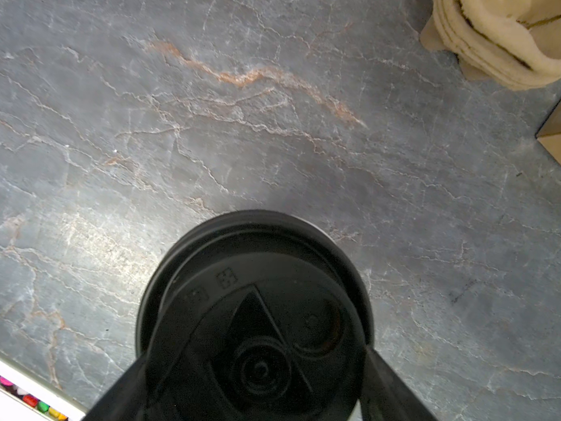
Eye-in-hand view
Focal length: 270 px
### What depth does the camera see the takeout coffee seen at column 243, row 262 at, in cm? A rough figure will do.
Somewhere near 8 centimetres.

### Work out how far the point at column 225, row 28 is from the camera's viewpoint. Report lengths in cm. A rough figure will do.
The camera is 20 centimetres from the point at column 225, row 28.

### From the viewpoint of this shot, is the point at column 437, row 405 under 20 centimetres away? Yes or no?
No.

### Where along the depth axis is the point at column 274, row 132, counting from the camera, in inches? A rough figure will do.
About 8 inches from the camera.

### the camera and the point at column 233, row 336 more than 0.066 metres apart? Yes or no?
Yes.

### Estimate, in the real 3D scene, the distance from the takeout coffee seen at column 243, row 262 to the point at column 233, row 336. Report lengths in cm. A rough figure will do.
2 centimetres

